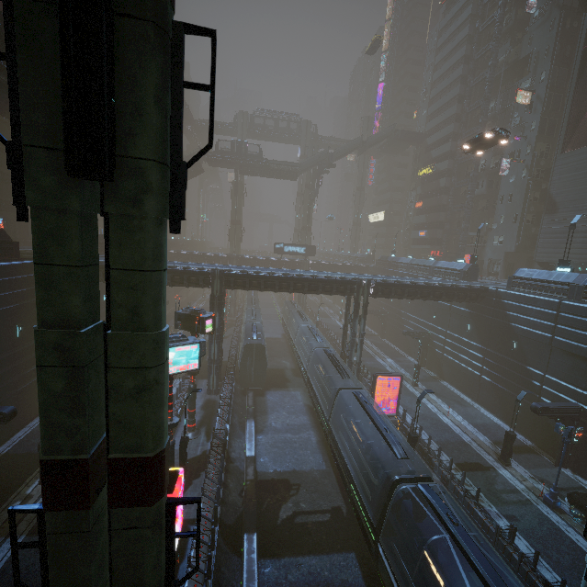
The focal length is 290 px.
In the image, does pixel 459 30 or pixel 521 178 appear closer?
pixel 521 178

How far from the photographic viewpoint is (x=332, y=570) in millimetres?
14434

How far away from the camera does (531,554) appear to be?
14.9 metres

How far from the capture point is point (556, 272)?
24059 mm

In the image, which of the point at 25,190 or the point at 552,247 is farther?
the point at 552,247

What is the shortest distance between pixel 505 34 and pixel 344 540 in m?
66.8

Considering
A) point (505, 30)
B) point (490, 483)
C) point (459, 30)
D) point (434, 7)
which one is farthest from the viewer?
point (434, 7)

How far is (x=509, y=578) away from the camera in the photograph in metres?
8.97

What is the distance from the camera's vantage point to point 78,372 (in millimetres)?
5204

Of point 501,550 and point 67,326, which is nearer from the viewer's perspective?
point 67,326

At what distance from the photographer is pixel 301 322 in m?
43.9

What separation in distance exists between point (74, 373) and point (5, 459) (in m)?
21.1

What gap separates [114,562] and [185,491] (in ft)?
42.3

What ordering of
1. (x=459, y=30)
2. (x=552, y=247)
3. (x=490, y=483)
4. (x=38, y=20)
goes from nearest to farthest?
1. (x=38, y=20)
2. (x=490, y=483)
3. (x=552, y=247)
4. (x=459, y=30)

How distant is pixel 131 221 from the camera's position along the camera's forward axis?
4967 mm

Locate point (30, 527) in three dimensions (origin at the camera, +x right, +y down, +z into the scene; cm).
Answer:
(-1273, 1136, 1422)

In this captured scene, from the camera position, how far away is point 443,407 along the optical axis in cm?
2902

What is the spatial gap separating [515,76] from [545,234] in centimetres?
2798

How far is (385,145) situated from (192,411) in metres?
67.9

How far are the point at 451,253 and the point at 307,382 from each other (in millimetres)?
37451

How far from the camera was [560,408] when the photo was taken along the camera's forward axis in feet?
67.2

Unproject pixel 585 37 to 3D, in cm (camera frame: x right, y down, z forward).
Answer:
(3246, -2847, 3274)

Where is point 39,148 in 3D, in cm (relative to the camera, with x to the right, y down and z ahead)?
(-394, -225, 457)
